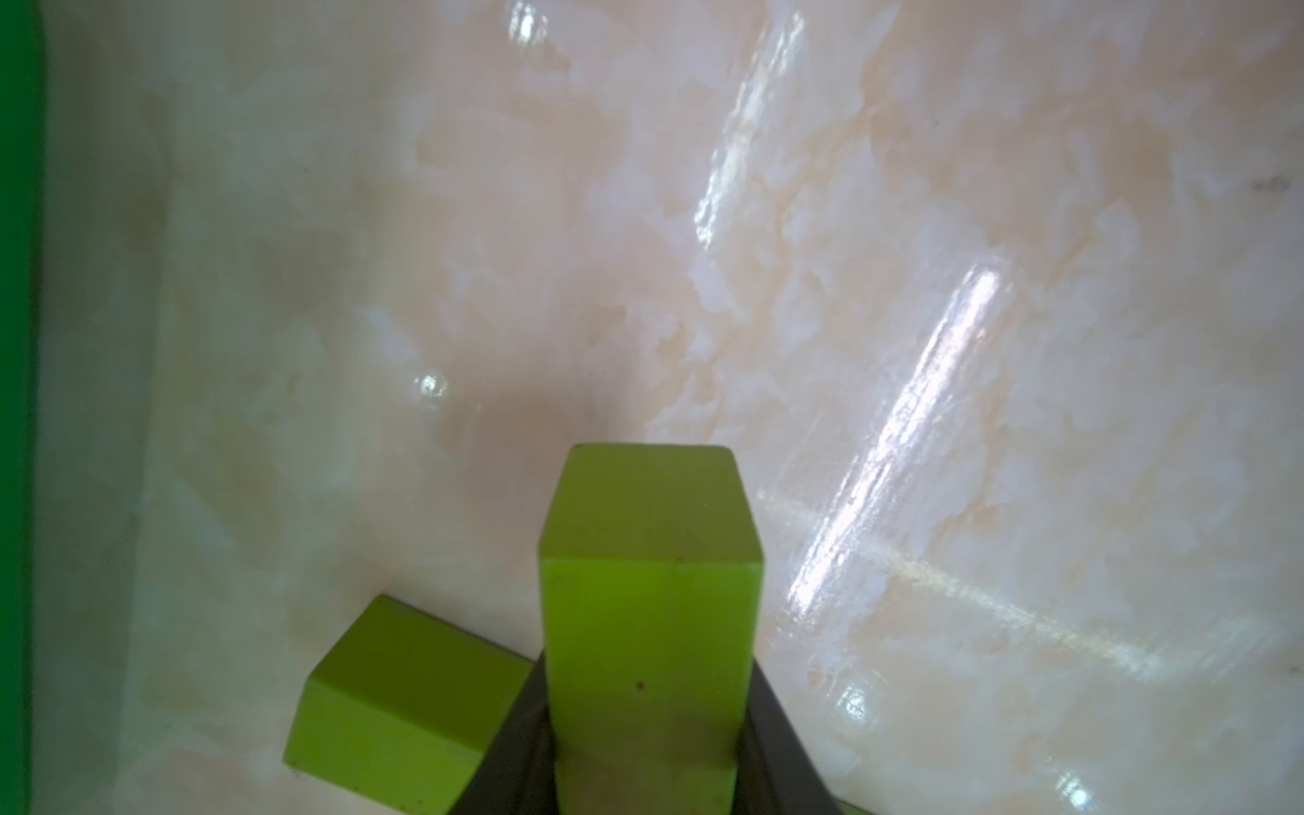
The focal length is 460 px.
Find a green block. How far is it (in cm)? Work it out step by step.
Position in the image: (649, 547)
Edge pixels: (545, 629), (754, 629)
Apparent size = 754 - 545 = 209 px
Actual size ≈ 3.0 cm
Distance = focal length · actual size / apparent size = 460 · 3.0 / 209 = 6.6 cm
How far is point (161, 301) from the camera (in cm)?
11.8
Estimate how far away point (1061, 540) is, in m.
0.122
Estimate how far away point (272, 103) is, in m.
0.104
